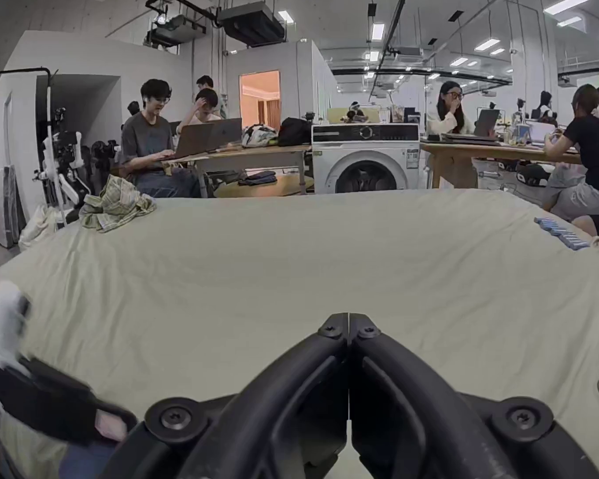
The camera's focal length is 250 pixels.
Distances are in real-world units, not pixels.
The estimated distance from the point at x=455, y=122 to the point at x=147, y=78 is 5.73 metres.
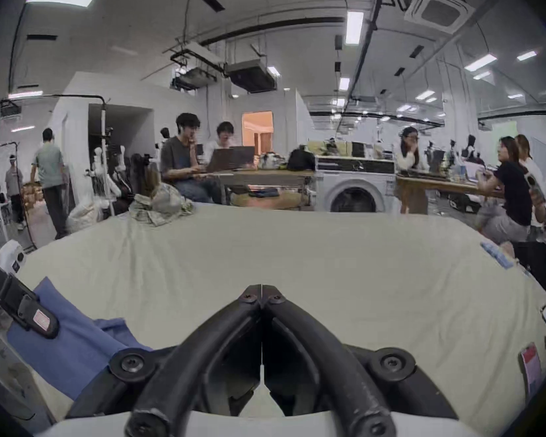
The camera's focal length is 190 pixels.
The estimated distance from the point at x=335, y=187 to the point at x=347, y=95 is 7.49 metres.
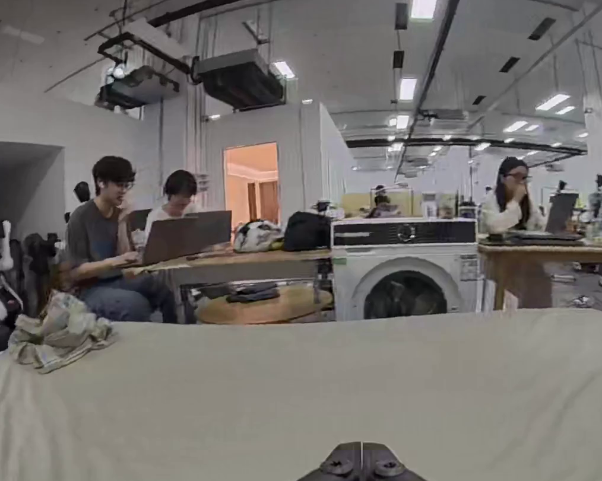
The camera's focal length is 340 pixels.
The estimated distance from the point at x=438, y=48 to the point at x=71, y=198 is 6.00 metres.
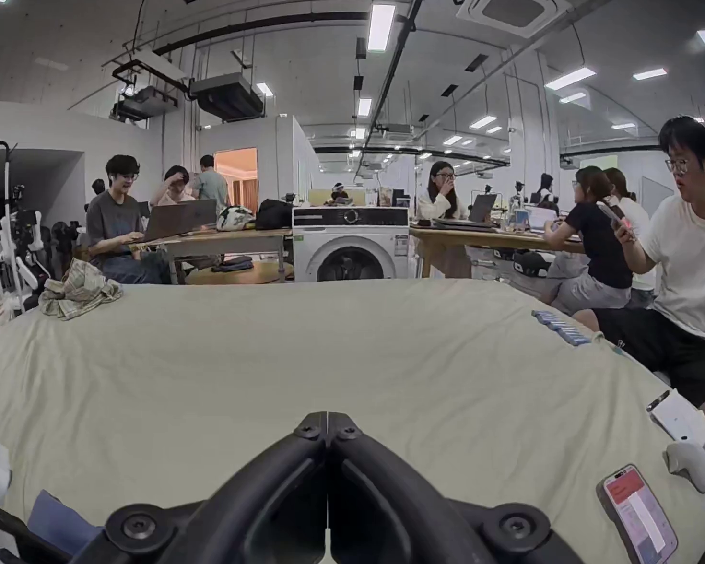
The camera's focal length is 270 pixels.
The estimated distance from the point at x=405, y=363 to the point at x=329, y=170 is 7.90 metres.
